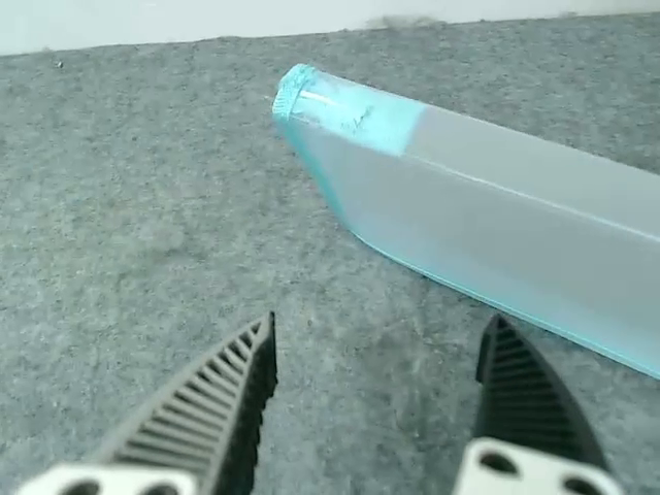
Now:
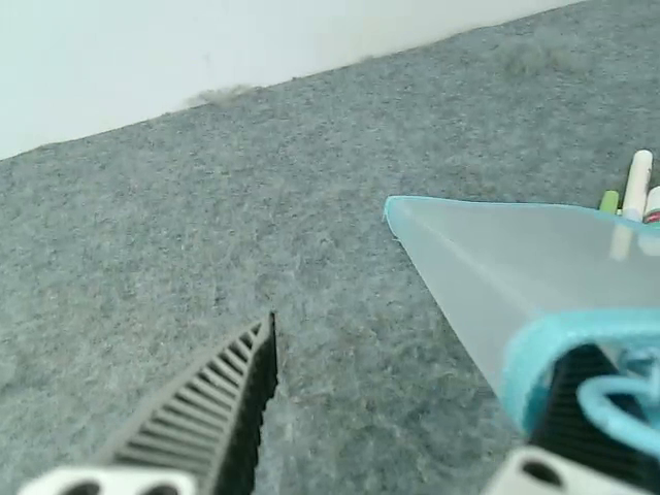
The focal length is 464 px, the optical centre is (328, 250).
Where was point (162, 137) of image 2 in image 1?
[336, 54]
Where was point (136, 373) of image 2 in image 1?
[282, 272]
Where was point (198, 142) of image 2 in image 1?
[371, 67]
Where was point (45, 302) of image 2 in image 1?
[211, 186]
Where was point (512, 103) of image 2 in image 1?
out of view
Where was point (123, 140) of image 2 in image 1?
[299, 49]
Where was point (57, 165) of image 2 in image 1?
[234, 59]
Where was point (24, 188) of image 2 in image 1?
[203, 74]
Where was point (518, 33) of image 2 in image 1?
out of view
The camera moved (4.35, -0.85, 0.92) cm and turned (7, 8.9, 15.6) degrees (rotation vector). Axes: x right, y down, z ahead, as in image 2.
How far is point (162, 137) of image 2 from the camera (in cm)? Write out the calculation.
Match in image 1: (336, 54)
Lens distortion: small
Corrected for the turn = (336, 54) rotated by (-7, -8.9, -15.6) degrees = (221, 129)
Parallax in x = 221 - 162 = 59 px
Pixels from centre = 221 - 328 = -107 px
Depth = (focal length * move right - pixels from centre * move ahead) / parallax = (464 * 4.35 - (-107) * 0.92) / 59 = (2018.4 - (-98.44)) / 59 = 2116.84 / 59 = 35.9 cm
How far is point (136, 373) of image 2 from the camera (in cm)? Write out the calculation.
Match in image 1: (282, 272)
Lens distortion: small
Corrected for the turn = (282, 272) rotated by (-7, -8.9, -15.6) degrees = (223, 352)
Parallax in x = 223 - 136 = 87 px
Pixels from centre = 223 - 328 = -105 px
Depth = (focal length * move right - pixels from centre * move ahead) / parallax = (464 * 4.35 - (-105) * 0.92) / 87 = (2018.4 - (-96.6)) / 87 = 2115 / 87 = 24.3 cm
